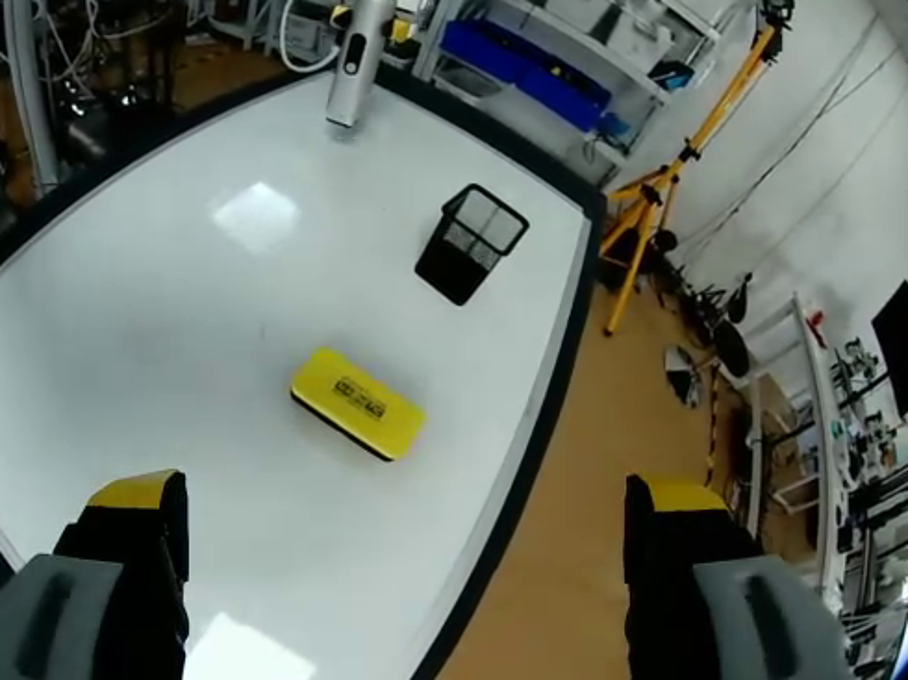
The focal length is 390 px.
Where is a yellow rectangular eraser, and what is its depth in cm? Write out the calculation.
Location: (353, 402)
Edge pixels: (303, 367), (413, 442)
Size in pixels = √((413 - 303)² + (442 - 367)²) = 133 px
True size ≈ 10.8 cm
Distance = focal length × true size / size in pixels = 390 × 10.8 / 133 = 31.7 cm
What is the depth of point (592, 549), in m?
1.09
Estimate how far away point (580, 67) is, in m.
1.75
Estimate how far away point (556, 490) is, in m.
1.19
